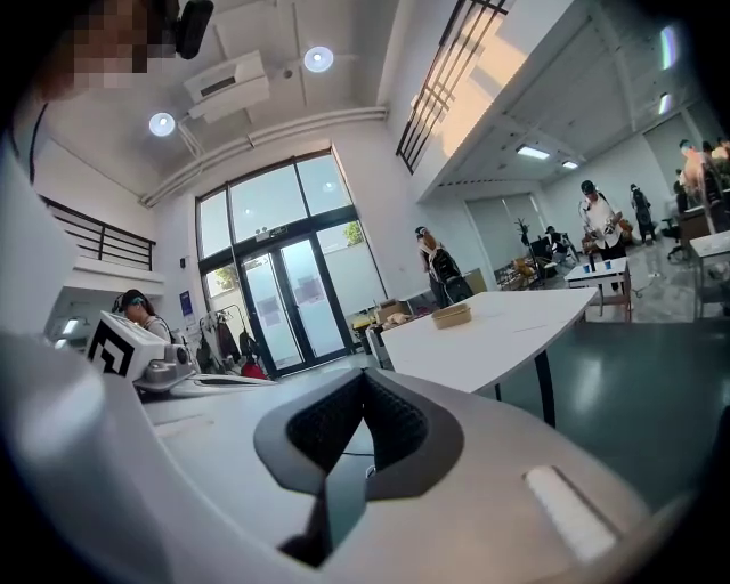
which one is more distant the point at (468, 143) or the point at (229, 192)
the point at (229, 192)
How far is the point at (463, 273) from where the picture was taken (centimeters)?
317 cm
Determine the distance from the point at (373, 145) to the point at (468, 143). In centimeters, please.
233 cm
